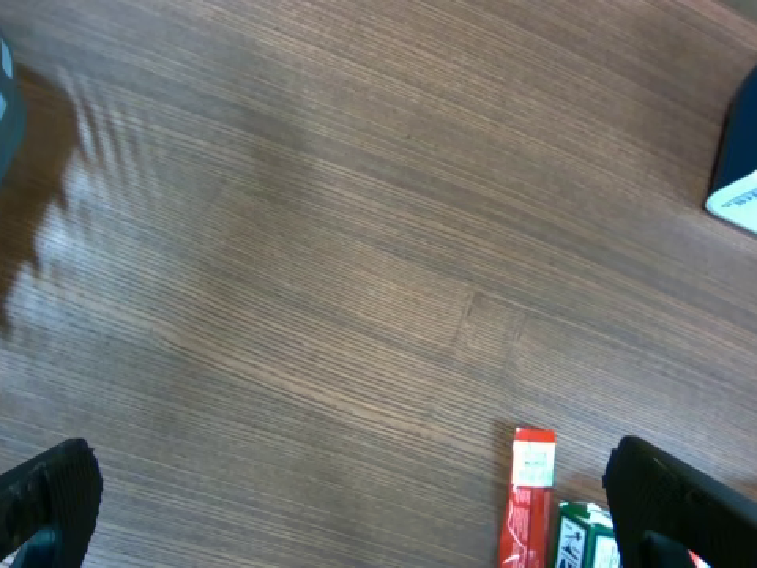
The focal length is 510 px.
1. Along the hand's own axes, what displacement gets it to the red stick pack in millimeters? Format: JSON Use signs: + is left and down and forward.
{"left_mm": -102, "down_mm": 178, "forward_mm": 140}
